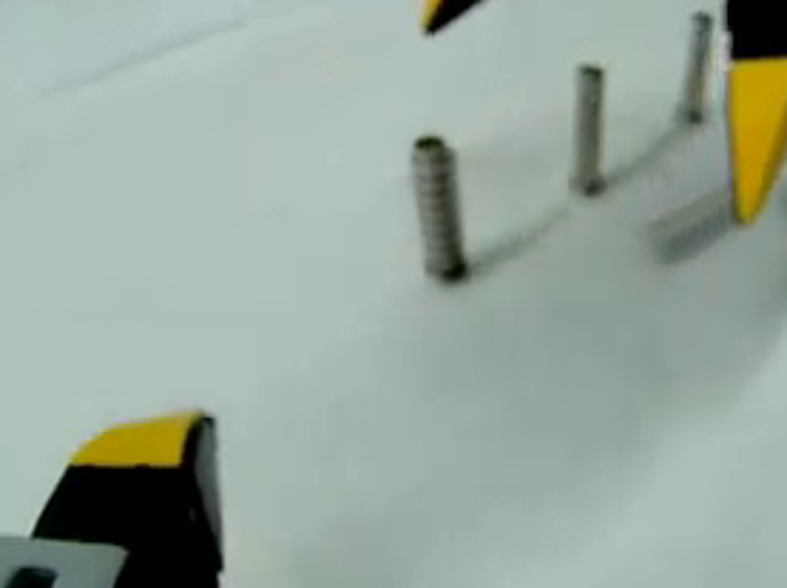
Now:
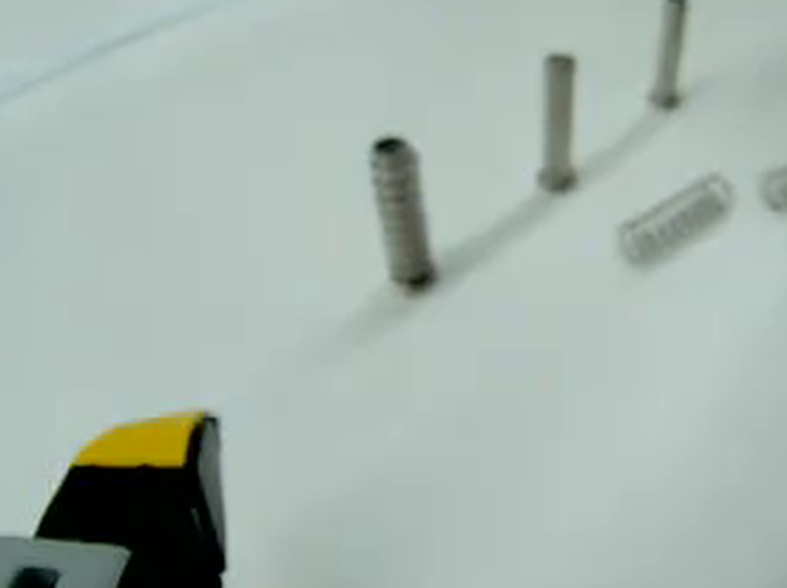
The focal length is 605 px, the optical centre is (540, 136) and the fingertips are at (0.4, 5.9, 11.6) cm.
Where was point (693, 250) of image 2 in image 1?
[716, 255]
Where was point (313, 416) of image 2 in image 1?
[340, 400]
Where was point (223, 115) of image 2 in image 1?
[264, 118]
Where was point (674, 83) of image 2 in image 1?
[701, 97]
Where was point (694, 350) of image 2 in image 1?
[713, 346]
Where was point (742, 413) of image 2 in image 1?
[757, 407]
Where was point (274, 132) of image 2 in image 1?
[314, 134]
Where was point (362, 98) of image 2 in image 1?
[397, 104]
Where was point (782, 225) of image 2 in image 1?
out of view
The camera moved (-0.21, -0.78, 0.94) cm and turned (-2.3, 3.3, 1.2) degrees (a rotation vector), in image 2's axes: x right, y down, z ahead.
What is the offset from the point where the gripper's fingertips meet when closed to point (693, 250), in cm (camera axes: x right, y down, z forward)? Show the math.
In image 1: (716, 255)
Lens distortion: small
Without the rotation = (716, 255) rotated by (2.3, -3.3, -1.2) degrees = (680, 225)
Disparity in y = 225 - 250 = -25 px
Pixels from centre = 225 - 136 = 89 px
Depth = (focal length · move down - pixels from centre · move ahead) / disparity = (605 · (-0.78) - 89 · 0.94) / (-25) = (-471.9 - 83.66) / (-25) = -555.56 / (-25) = 22.2 cm
Right of the camera ≈ 5.8 cm
Down from the camera ≈ 4.3 cm
From the fingertips = (right, down, depth) - fingertips = (5.8, 4.3, 22.2) - (0.4, 5.9, 11.6) = (5.4, -1.6, 10.6) cm
Between the fingers? no
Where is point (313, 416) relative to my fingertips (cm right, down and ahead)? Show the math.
In image 1: (340, 400)
Lens distortion: too large to triangulate
Depth ≈ 16.0 cm
Right of the camera ≈ -6.9 cm
Down from the camera ≈ 8.5 cm
From the fingertips = (right, down, depth) - fingertips = (-6.9, 8.5, 16.0) - (0.4, 5.9, 11.6) = (-7.3, 2.6, 4.4) cm
Between the fingers? no
